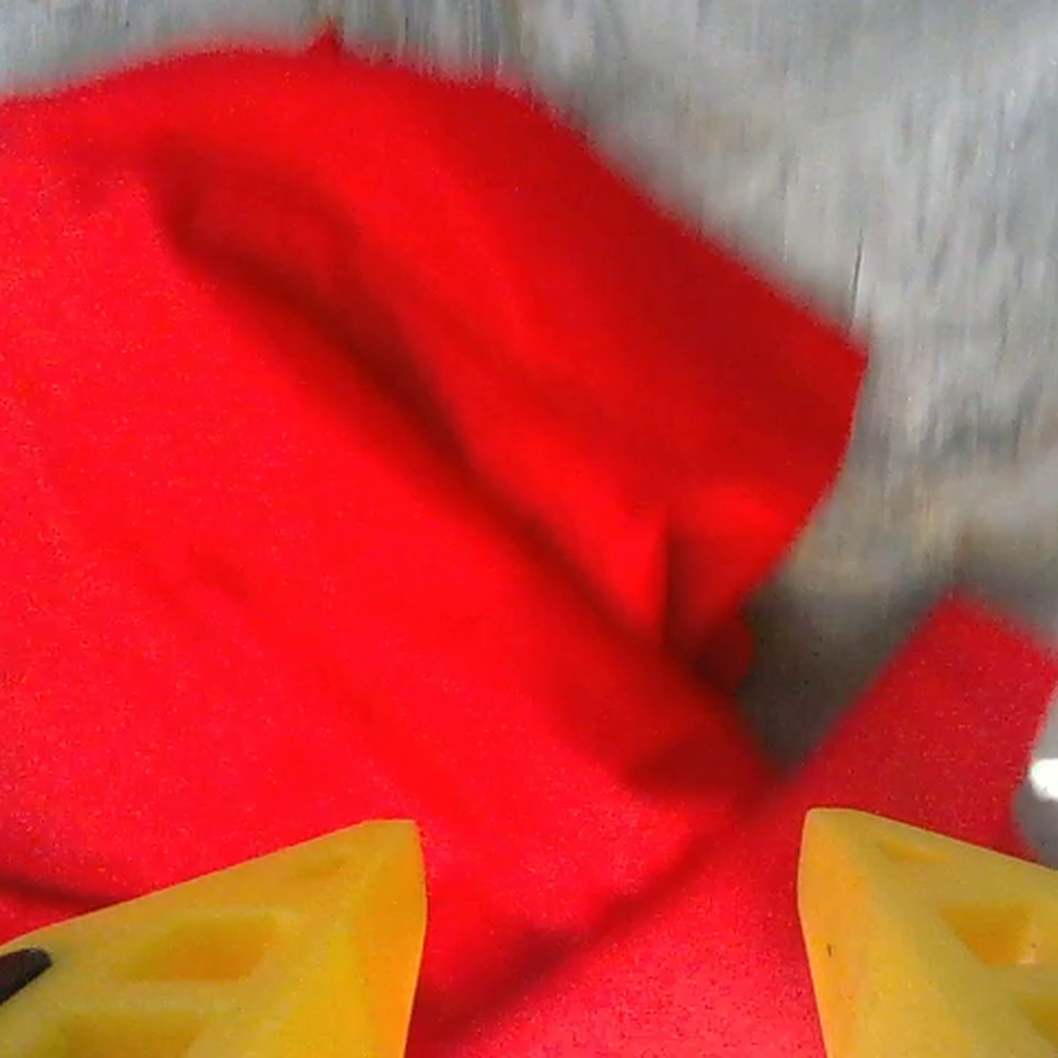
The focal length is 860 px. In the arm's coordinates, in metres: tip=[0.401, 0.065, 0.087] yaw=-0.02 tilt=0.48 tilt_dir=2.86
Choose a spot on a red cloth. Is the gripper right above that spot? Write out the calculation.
Red cloth: pixel (362, 463)
Going straight down, the gripper lands at: (790, 610)
Offset right in the picture: about -0.067 m
Offset up in the picture: about 0.029 m
Picture right, in the arm's axes = (cos(yaw), sin(yaw)) = (cos(-0.02), sin(-0.02)) = (1.000, -0.020)
Picture up, in the arm's axes = (-sin(yaw), cos(yaw)) = (0.020, 1.000)
Move = offset right * picture right + offset up * picture up = -0.067 * (1.000, -0.020) + 0.029 * (0.020, 1.000) = (-0.066, 0.030) m
Target = tip + move = (0.401, 0.065) + (-0.066, 0.030) = (0.335, 0.095) m
Distance to move = sqrt((-0.066)^2 + 0.030^2) = 0.072 m
Lined up (within 0.02 m)? 0.072 >= 0.02, so no
